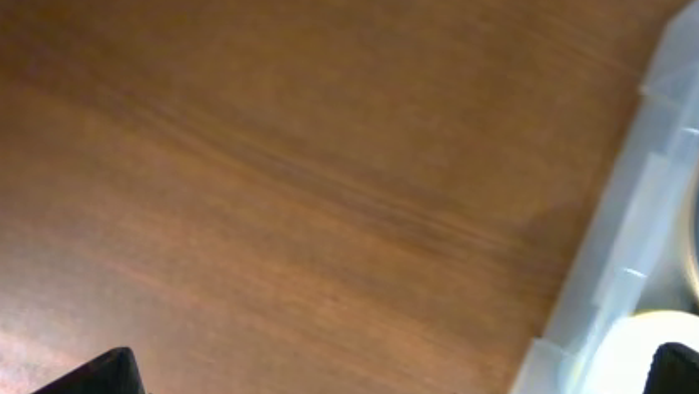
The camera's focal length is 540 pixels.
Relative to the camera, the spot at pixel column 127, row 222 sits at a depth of 42 centimetres.
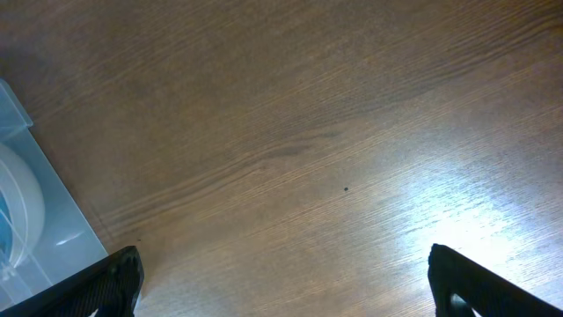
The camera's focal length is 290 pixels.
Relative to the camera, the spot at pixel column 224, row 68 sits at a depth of 34 centimetres.
